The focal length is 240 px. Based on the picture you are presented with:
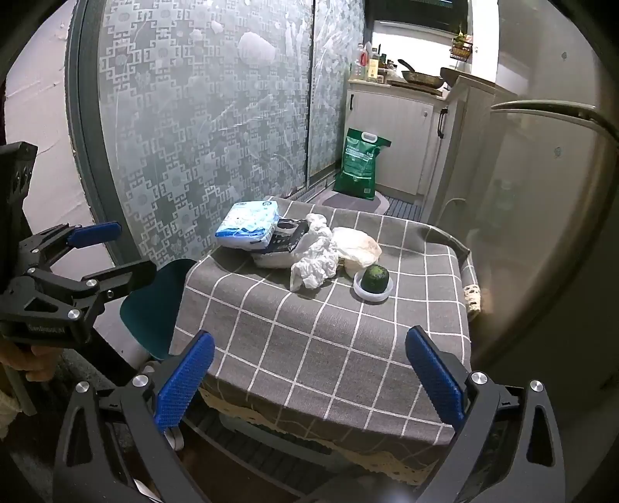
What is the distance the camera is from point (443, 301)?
0.682 ft

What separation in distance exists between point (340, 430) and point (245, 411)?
114 mm

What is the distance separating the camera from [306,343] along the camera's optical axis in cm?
18.1

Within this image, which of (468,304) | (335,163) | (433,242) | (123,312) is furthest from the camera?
(335,163)

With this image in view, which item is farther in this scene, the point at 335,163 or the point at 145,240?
the point at 335,163

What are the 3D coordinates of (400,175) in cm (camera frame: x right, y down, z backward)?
(58.0, -54.2, -135.9)

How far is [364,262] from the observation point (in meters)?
0.241

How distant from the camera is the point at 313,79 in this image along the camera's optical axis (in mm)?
861

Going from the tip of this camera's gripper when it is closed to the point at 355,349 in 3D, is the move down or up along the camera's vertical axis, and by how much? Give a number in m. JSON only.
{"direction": "down", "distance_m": 0.032}

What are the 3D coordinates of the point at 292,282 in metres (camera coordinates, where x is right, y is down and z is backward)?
(-0.015, 0.020, -0.218)

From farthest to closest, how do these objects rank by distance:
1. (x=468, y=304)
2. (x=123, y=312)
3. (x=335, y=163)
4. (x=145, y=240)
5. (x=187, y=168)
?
(x=335, y=163), (x=187, y=168), (x=145, y=240), (x=123, y=312), (x=468, y=304)

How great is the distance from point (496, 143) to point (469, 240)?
180mm

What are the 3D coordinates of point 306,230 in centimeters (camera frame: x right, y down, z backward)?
(-0.3, -3.3, -25.1)

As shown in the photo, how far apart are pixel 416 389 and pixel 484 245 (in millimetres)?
223

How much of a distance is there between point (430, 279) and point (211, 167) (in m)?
0.647

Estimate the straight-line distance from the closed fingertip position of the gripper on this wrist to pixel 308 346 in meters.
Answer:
0.060

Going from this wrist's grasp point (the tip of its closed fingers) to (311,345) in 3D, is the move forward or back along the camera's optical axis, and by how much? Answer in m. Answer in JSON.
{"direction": "forward", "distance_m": 0.051}

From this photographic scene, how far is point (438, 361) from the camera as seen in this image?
78mm

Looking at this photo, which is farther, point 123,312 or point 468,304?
point 123,312

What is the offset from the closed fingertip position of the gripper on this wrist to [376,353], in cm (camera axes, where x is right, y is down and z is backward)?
(5.1, 3.5, -4.0)

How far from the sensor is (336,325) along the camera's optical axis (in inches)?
7.22

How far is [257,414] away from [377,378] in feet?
0.463

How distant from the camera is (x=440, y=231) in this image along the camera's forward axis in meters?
0.275

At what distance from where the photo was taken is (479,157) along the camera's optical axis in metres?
0.379

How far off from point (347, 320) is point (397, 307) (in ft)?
0.201

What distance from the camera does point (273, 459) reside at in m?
0.404

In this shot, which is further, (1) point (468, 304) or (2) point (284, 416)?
(1) point (468, 304)
